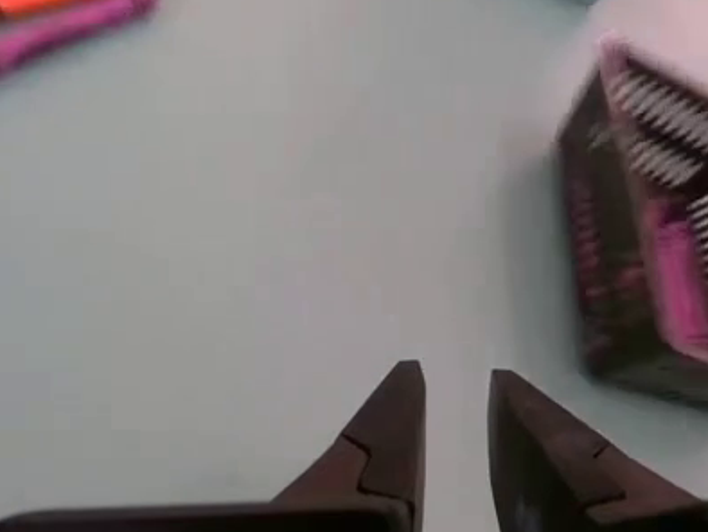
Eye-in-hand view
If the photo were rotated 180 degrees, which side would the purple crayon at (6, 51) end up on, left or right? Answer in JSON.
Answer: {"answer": "right"}
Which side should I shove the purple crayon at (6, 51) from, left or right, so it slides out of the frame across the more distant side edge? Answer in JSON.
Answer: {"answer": "left"}
